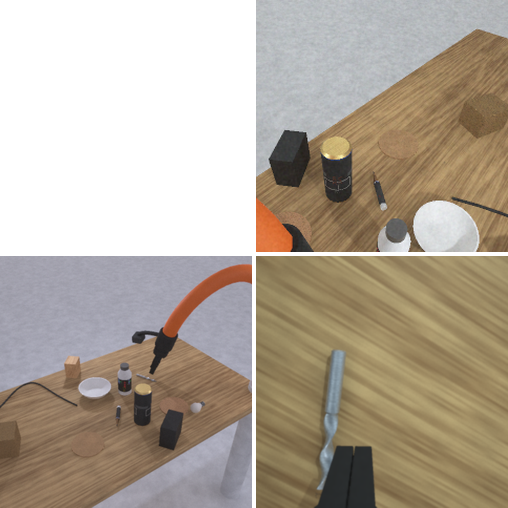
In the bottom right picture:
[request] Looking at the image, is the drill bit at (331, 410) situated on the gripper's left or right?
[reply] left
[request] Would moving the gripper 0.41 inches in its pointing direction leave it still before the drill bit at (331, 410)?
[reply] yes
